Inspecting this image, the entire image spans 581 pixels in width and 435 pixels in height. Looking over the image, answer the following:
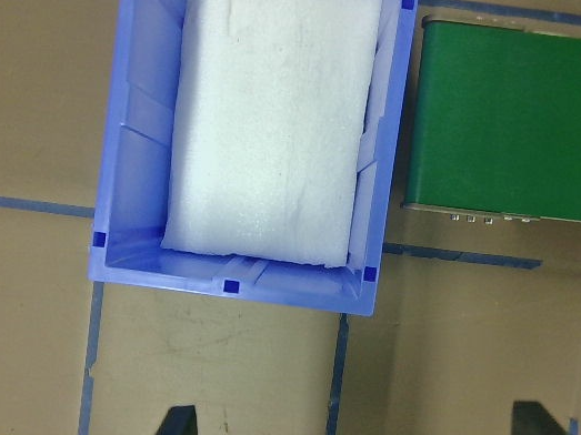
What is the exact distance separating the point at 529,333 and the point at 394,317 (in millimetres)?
133

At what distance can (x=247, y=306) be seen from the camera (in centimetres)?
49.9

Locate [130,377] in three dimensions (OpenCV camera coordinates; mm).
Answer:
(-155, 156, 503)

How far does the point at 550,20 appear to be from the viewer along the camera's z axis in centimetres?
48.7

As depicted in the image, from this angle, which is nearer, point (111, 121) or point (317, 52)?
point (111, 121)

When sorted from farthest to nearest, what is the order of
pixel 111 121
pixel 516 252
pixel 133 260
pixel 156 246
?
1. pixel 516 252
2. pixel 156 246
3. pixel 133 260
4. pixel 111 121

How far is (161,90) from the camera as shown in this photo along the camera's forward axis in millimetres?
431

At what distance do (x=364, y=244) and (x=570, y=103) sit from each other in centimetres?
21.7

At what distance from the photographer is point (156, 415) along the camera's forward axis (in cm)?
50.3

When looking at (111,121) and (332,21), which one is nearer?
(111,121)

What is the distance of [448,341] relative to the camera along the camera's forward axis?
494mm

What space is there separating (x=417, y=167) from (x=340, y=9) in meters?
0.16

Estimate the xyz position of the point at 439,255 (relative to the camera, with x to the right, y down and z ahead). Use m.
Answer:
(0.144, 0.037, 0.493)

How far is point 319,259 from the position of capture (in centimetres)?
46.4

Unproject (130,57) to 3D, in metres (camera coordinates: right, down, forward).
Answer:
(-0.111, -0.111, 0.365)

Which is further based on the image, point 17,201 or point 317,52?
point 17,201

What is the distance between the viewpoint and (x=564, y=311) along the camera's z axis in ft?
1.61

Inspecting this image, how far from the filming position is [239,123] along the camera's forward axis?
0.46 meters

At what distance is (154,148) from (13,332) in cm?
24.1

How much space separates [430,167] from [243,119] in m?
0.17

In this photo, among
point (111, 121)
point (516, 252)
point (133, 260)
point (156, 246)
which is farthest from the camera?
point (516, 252)

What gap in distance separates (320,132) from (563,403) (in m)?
0.36

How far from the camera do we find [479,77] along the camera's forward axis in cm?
41.8
